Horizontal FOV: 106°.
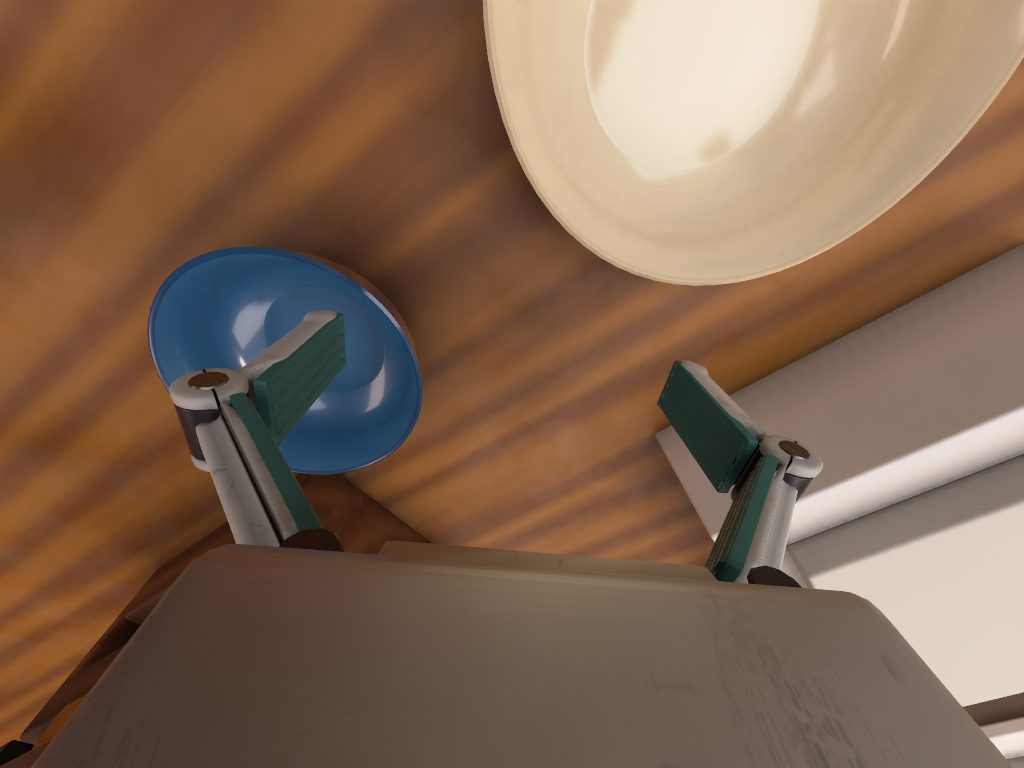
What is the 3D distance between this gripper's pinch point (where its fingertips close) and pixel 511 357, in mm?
75

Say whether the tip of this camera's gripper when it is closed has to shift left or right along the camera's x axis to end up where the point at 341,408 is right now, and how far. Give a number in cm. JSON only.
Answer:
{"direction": "left", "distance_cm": 11.1}

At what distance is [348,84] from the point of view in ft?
0.569

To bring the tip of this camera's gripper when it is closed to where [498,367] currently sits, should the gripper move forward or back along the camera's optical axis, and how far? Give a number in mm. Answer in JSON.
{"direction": "forward", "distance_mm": 78}

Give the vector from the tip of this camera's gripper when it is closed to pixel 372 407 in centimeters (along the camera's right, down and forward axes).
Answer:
(-9.0, 2.5, 7.4)

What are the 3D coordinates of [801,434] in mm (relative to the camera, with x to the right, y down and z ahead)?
(162, 28, 215)

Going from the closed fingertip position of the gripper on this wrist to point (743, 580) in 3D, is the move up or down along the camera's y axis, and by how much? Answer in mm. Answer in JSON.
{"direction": "down", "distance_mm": 52}

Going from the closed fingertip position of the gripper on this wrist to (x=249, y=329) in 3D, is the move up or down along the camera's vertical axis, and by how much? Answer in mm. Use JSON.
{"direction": "up", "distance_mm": 21}

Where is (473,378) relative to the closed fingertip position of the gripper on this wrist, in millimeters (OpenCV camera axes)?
(-26, 7, 82)

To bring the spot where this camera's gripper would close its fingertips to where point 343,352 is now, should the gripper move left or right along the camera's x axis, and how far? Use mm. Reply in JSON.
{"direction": "left", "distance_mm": 72}

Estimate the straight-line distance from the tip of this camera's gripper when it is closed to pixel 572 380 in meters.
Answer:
0.094

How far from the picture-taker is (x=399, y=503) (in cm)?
31.3

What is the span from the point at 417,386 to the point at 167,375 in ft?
0.408

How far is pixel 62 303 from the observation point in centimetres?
22.1

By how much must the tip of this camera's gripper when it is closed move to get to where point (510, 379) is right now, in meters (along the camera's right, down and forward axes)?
(-0.001, 0.007, 0.083)

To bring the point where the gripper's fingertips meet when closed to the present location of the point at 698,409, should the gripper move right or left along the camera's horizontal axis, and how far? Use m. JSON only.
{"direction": "right", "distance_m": 0.074}

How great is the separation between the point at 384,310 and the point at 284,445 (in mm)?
119

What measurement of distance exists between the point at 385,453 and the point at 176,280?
0.408 feet

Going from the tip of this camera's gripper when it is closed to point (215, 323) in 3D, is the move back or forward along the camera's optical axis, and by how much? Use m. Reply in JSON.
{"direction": "forward", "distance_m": 0.036}

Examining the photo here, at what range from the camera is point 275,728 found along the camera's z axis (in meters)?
0.034
